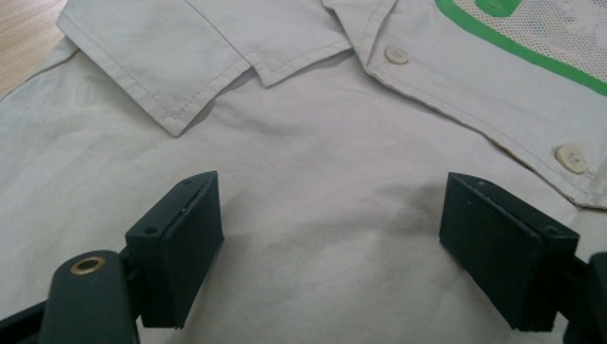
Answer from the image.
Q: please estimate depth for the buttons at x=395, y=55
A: 13.4 cm
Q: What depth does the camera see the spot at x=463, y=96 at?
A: 12.3 cm
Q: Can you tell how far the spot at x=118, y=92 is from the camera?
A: 13.0 cm
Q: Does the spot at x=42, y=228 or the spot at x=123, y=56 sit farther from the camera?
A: the spot at x=123, y=56
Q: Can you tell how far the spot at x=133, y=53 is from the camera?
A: 12.4 cm
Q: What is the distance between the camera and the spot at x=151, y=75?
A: 12.2 cm
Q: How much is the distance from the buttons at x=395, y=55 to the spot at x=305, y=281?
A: 10.1 cm
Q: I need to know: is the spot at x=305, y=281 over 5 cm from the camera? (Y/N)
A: Y
